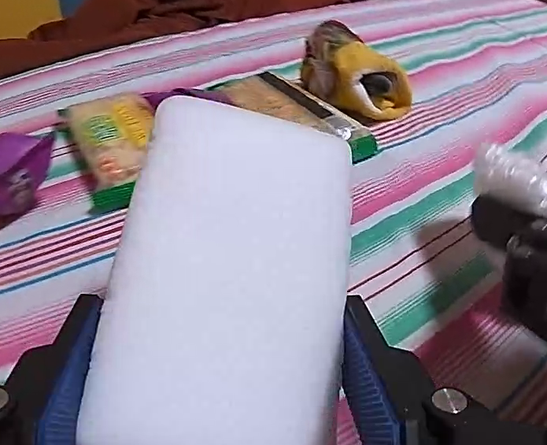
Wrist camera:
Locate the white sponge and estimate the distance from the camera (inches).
(230, 288), 4.1 inches
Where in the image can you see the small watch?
no small watch visible
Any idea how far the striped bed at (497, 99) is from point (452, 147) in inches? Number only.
3.7
